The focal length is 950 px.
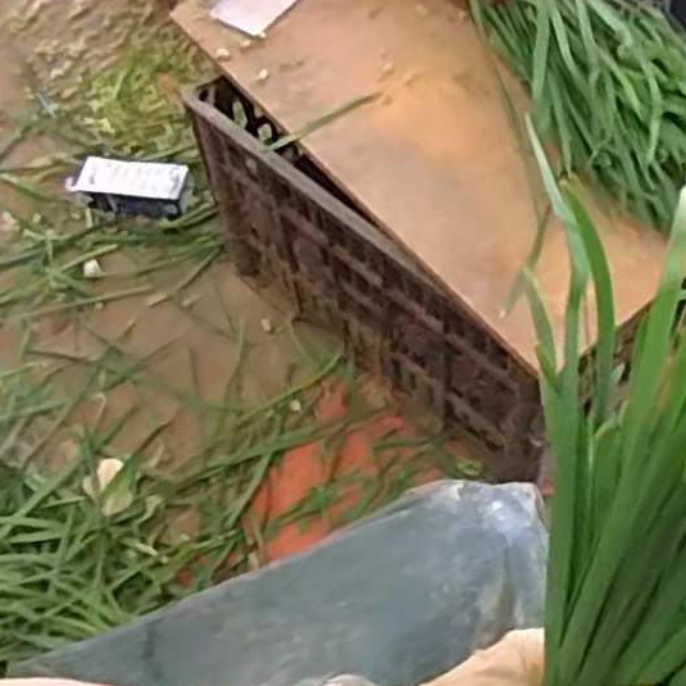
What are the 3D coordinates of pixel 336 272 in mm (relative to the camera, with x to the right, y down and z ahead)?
(-6, -72, 975)

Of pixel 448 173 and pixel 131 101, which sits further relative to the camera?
pixel 131 101

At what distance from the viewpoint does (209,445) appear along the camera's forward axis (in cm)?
102.9

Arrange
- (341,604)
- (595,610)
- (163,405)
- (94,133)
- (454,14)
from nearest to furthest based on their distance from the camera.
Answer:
(595,610), (341,604), (454,14), (163,405), (94,133)

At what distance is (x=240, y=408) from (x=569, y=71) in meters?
0.516

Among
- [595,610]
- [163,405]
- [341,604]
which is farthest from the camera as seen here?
[163,405]

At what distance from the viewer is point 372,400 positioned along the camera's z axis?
1039 mm

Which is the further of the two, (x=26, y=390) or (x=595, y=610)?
(x=26, y=390)

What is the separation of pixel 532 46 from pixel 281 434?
0.471 m

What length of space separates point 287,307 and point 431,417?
221mm

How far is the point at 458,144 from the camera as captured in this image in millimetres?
852

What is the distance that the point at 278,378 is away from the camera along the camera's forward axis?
1.093 m

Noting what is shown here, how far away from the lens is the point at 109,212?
1221 mm

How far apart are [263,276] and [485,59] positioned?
38.1 cm

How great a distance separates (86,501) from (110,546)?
5.6 cm

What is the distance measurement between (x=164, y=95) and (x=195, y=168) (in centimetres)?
15.2

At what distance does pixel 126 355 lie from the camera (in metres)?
1.110

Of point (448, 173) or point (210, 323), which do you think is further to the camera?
point (210, 323)

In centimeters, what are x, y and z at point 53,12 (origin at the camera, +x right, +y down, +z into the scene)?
(-43.3, -49.8, 146.2)

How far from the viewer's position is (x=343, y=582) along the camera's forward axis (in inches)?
21.09

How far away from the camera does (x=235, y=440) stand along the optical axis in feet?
3.366

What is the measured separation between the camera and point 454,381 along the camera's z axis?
3.079 feet

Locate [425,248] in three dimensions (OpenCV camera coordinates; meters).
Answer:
(0.070, -0.081, 0.801)
